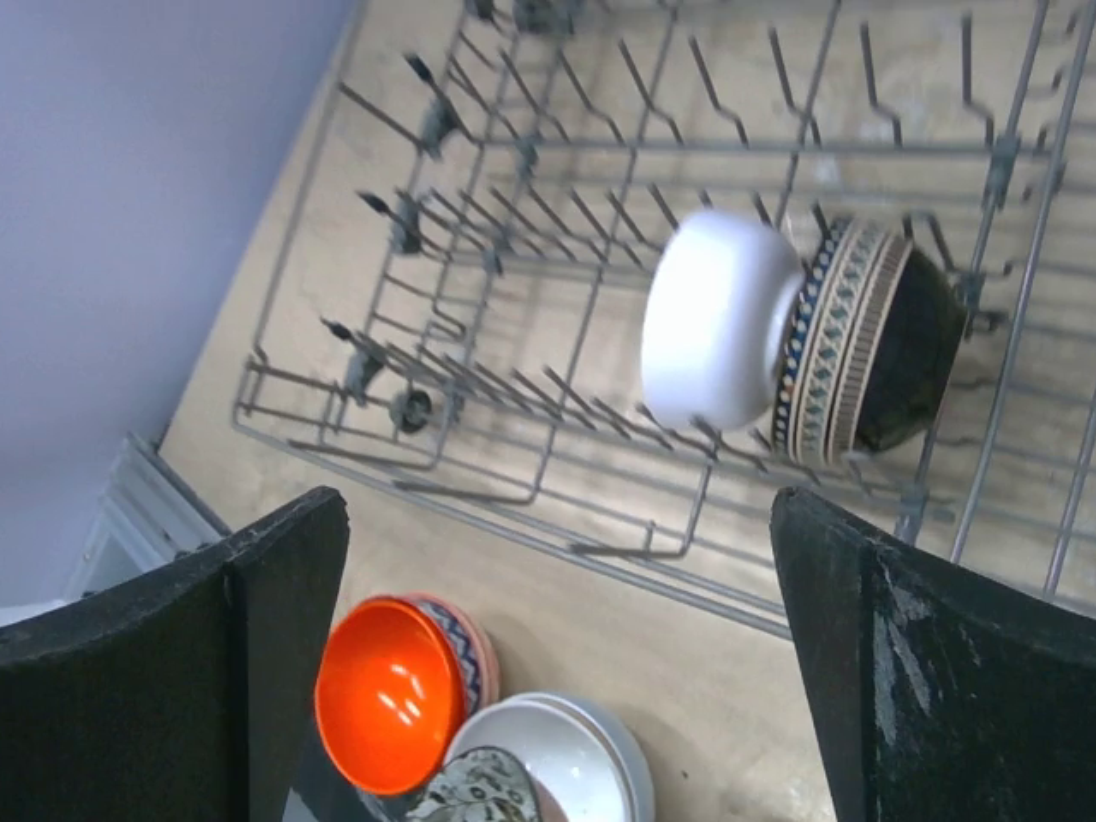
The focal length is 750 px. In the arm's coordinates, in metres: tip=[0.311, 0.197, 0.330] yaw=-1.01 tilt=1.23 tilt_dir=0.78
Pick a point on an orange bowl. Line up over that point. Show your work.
Orange bowl: at (389, 689)
Where the gripper would land: (865, 576)
Error right in the image ~ -0.288 m
Error up in the image ~ -0.064 m
Image right, in the arm's axes = (cos(yaw), sin(yaw)) = (cos(-1.01), sin(-1.01)) = (0.532, -0.847)
Image up, in the arm's axes = (-sin(yaw), cos(yaw)) = (0.847, 0.532)
Move = error right * image right + error up * image up = -0.288 * (0.532, -0.847) + (-0.064) * (0.847, 0.532) = (-0.207, 0.210) m
Goal = tip + move = (0.311, 0.197) + (-0.207, 0.210) = (0.104, 0.407) m
Distance to move = sqrt((-0.207)**2 + 0.210**2) = 0.295 m
Already lined up (within 0.02 m)? 0.295 >= 0.02, so no
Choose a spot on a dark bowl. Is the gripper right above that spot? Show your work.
Dark bowl: at (863, 351)
Where the gripper would land: (865, 576)
Error right in the image ~ 0.035 m
Error up in the image ~ 0.076 m
Image right, in the arm's axes = (cos(yaw), sin(yaw)) = (cos(-1.01), sin(-1.01)) = (0.532, -0.847)
Image up, in the arm's axes = (-sin(yaw), cos(yaw)) = (0.847, 0.532)
Move = error right * image right + error up * image up = 0.035 * (0.532, -0.847) + 0.076 * (0.847, 0.532) = (0.083, 0.011) m
Goal = tip + move = (0.311, 0.197) + (0.083, 0.011) = (0.394, 0.208) m
Distance to move = sqrt(0.083**2 + 0.011**2) = 0.084 m
Lined up (within 0.02 m)? 0.084 >= 0.02, so no
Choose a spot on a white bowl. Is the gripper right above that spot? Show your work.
White bowl: at (718, 326)
Where the gripper would land: (865, 576)
Error right in the image ~ -0.022 m
Error up in the image ~ 0.099 m
Image right, in the arm's axes = (cos(yaw), sin(yaw)) = (cos(-1.01), sin(-1.01)) = (0.532, -0.847)
Image up, in the arm's axes = (-sin(yaw), cos(yaw)) = (0.847, 0.532)
Move = error right * image right + error up * image up = -0.022 * (0.532, -0.847) + 0.099 * (0.847, 0.532) = (0.072, 0.071) m
Goal = tip + move = (0.311, 0.197) + (0.072, 0.071) = (0.383, 0.268) m
Distance to move = sqrt(0.072**2 + 0.071**2) = 0.101 m
Lined up (within 0.02 m)? 0.101 >= 0.02, so no
